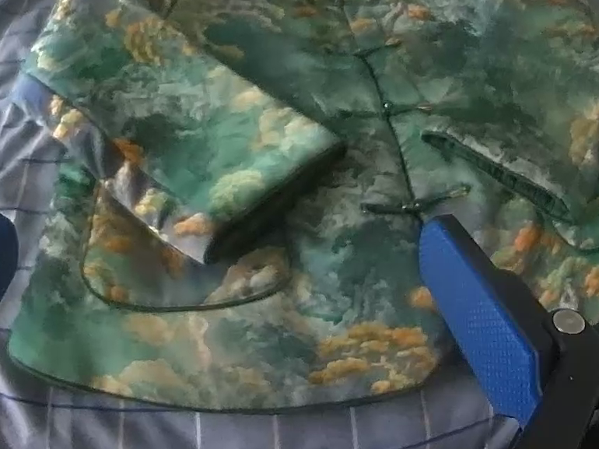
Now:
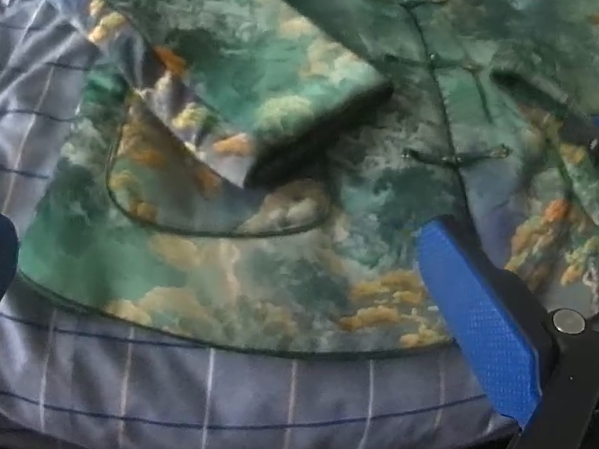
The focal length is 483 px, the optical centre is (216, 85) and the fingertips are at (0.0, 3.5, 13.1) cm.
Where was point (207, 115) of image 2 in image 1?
[166, 199]
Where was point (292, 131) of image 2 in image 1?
[244, 205]
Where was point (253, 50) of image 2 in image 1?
[206, 129]
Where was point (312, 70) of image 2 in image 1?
[263, 141]
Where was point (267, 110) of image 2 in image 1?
[221, 188]
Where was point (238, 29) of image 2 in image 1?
[192, 109]
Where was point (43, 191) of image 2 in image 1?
[27, 282]
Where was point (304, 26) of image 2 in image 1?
[256, 97]
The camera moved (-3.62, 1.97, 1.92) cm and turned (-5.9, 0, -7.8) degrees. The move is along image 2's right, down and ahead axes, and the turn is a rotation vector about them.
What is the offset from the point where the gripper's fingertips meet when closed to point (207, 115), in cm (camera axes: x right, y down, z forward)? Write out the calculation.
In image 1: (166, 199)
Lens distortion: small
Corrected for the turn = (166, 199) rotated by (5.9, 0, 7.8) degrees = (155, 140)
Disparity in x = 155 - 207 = -52 px
Pixels from centre = 155 - 216 = -61 px
Depth = (focal length · move right - pixels from centre · move ahead) / disparity = (483 · (-3.62) - (-61) · 1.92) / (-52) = (-1748.46 - (-117.12)) / (-52) = -1631.34 / (-52) = 31.4 cm
Right of the camera = (x - centre x) · depth / focal length = (207 - 216) · 31.4 / 483 = -0.6 cm
Down from the camera = (y - centre y) · depth / focal length = (115 - 85) · 31.4 / 483 = 2.0 cm
From the fingertips = (right, down, depth) - fingertips = (-0.6, 2.0, 31.4) - (0.0, 3.5, 13.1) = (-0.6, -1.5, 18.3) cm
Between the fingers? no
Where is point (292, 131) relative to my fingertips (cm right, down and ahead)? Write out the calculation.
In image 1: (244, 205)
Lens distortion: small
Corrected for the turn = (244, 205) rotated by (5.9, 0, 7.8) degrees = (231, 156)
Disparity in x = 231 - 292 = -61 px
Pixels from centre = 231 - 216 = 15 px
Depth = (focal length · move right - pixels from centre · move ahead) / disparity = (483 · (-3.62) - 15 · 1.92) / (-61) = (-1748.46 - 28.8) / (-61) = -1777.26 / (-61) = 29.1 cm
Right of the camera = (x - centre x) · depth / focal length = (292 - 216) · 29.1 / 483 = 4.6 cm
Down from the camera = (y - centre y) · depth / focal length = (131 - 85) · 29.1 / 483 = 2.8 cm
From the fingertips = (right, down, depth) - fingertips = (4.6, 2.8, 29.1) - (0.0, 3.5, 13.1) = (4.6, -0.7, 16.0) cm
Between the fingers? no
